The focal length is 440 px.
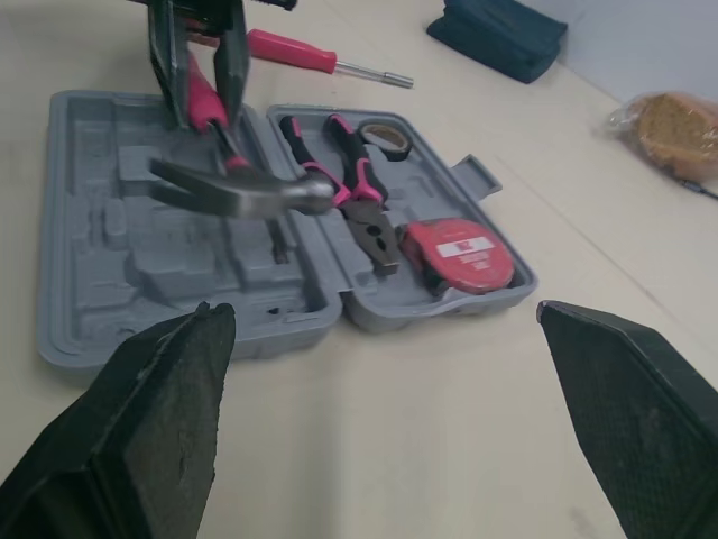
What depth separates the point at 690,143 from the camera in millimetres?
488

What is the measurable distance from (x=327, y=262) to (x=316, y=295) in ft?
0.07

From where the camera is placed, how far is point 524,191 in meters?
0.39

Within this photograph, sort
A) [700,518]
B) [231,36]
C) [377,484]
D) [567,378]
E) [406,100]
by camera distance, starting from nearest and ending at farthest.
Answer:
[700,518] < [567,378] < [377,484] < [231,36] < [406,100]

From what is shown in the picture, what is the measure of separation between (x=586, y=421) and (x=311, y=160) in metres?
0.24

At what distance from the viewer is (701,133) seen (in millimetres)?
476

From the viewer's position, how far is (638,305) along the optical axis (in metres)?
0.32

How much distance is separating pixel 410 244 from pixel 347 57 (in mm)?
320

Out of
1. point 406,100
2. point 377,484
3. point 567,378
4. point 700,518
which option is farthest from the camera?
point 406,100

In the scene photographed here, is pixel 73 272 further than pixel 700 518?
Yes

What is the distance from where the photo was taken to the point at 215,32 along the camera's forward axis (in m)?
0.24

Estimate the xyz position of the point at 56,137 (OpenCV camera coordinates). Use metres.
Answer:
(-0.168, -0.073, 0.239)

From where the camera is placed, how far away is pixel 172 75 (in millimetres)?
224

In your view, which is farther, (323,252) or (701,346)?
(701,346)

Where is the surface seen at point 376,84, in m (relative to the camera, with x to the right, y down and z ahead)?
(0.014, -0.194, 0.458)

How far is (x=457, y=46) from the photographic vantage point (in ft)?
1.98

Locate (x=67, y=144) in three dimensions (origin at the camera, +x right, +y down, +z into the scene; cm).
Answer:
(-16.3, -7.0, 24.1)

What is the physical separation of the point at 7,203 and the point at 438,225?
235mm

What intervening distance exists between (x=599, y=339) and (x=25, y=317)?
0.22 meters

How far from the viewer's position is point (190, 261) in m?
0.21

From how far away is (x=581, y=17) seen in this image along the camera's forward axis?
682mm

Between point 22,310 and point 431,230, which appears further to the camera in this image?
point 431,230
